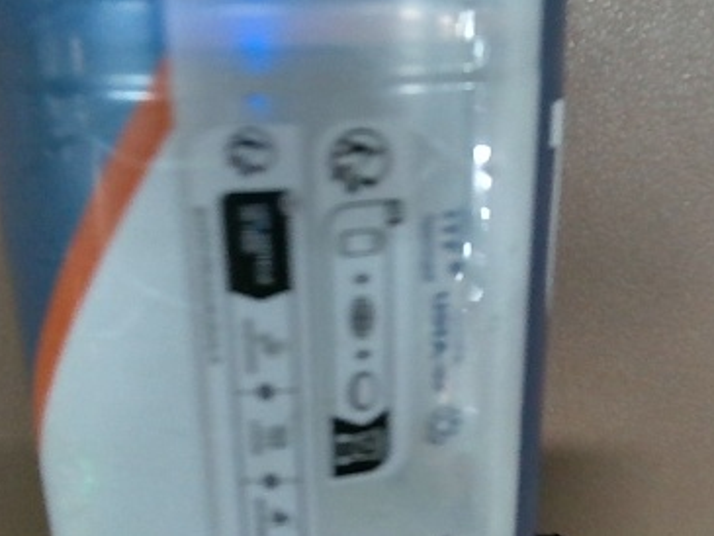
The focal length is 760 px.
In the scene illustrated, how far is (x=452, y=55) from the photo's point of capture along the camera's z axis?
83mm

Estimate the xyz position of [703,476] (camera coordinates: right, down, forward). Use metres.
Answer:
(0.068, 0.041, 0.146)

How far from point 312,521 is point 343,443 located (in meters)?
0.011

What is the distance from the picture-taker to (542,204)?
0.371 ft

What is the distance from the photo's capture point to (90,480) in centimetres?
9.4

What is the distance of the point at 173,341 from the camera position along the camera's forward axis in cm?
8.5

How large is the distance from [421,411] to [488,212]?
0.026 metres

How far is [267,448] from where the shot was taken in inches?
3.54

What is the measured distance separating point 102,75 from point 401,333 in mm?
43

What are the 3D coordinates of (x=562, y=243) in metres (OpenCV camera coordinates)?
(0.036, -0.004, 0.134)

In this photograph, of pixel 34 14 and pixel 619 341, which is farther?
pixel 619 341

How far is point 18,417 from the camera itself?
5.90 inches

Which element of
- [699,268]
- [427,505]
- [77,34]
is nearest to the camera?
[77,34]

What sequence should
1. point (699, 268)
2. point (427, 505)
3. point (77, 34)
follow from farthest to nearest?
1. point (699, 268)
2. point (427, 505)
3. point (77, 34)

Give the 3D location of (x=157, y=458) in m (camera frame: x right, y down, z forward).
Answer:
(-0.024, 0.023, 0.090)

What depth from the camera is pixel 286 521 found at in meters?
0.093

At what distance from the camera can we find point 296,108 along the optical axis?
0.077 m

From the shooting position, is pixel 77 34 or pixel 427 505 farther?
pixel 427 505

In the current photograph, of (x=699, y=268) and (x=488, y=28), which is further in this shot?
(x=699, y=268)

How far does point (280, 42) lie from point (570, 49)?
67 millimetres

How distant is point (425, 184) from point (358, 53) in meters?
0.016

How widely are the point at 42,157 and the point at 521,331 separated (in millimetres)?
68

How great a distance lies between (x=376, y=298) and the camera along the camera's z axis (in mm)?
86
